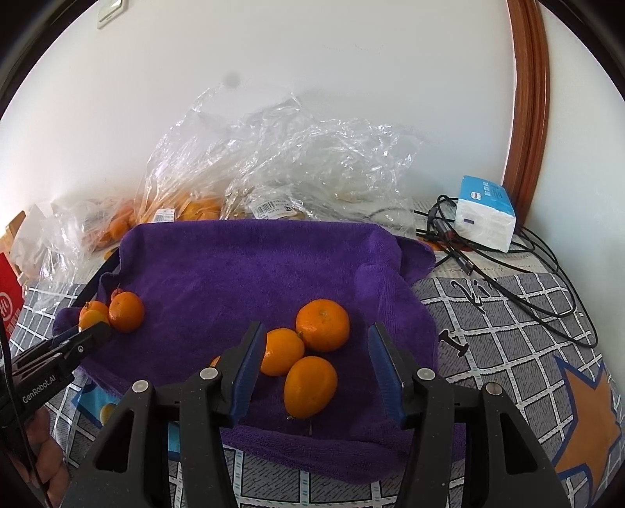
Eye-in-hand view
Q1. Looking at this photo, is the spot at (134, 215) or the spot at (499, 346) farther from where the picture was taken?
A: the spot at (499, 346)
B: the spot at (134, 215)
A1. B

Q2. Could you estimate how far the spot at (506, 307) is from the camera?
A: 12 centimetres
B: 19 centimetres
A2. B

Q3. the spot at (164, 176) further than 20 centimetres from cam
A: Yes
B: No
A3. A

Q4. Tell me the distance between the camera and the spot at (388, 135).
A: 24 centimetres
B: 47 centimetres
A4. A

